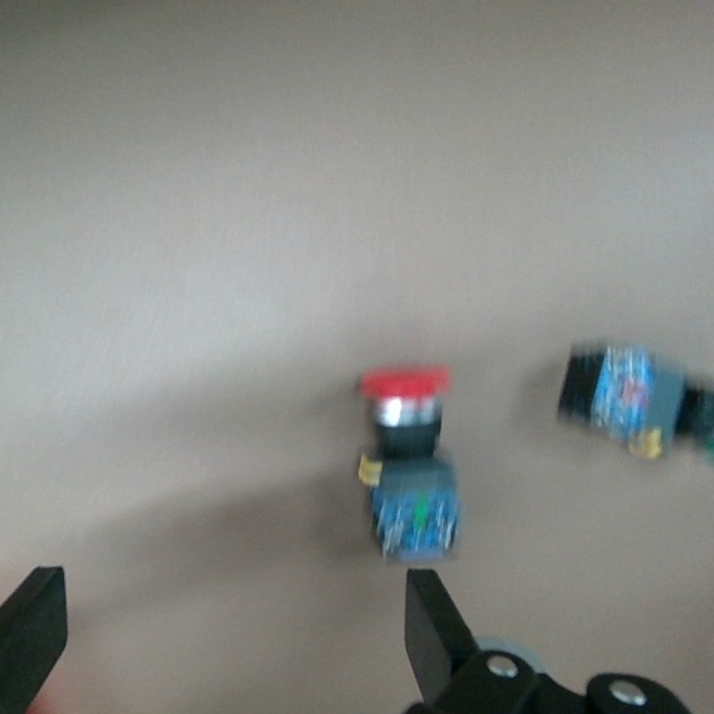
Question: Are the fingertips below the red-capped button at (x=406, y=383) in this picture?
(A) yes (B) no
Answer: (A) yes

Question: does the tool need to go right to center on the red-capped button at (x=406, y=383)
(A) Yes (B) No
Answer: (A) Yes

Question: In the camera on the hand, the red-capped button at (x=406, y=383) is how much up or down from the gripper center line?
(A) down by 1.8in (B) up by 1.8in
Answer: (B) up by 1.8in

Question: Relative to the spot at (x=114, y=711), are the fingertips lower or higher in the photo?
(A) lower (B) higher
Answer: (B) higher

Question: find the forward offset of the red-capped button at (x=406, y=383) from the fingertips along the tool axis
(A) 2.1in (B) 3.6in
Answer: (B) 3.6in

